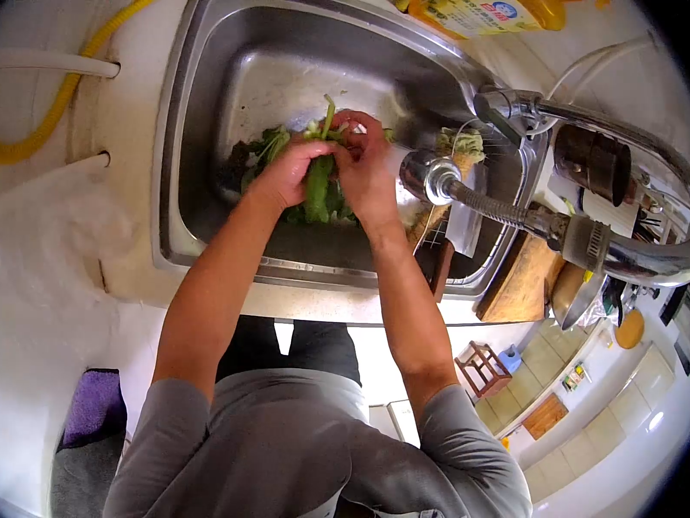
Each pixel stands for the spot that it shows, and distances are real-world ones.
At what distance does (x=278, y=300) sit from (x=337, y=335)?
278 millimetres

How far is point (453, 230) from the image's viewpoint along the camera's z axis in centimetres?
49.5

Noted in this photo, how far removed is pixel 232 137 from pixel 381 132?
1.026 ft

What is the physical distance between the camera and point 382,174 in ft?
0.993

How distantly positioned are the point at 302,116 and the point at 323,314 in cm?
39.5

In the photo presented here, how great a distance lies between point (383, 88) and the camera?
1.562 ft

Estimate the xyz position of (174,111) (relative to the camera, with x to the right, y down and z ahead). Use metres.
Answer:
(-0.211, -0.190, 0.246)

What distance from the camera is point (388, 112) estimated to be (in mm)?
516

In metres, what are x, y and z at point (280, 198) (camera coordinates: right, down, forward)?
(-0.085, -0.081, 0.342)

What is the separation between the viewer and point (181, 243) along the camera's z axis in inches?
13.24

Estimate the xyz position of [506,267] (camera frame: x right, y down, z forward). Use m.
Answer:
(0.375, 0.020, 0.532)

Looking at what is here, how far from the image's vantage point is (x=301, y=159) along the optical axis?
0.319 metres

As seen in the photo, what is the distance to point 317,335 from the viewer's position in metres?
0.665

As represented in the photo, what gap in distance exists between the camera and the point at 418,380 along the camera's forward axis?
344mm

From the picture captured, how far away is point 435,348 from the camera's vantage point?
13.37 inches
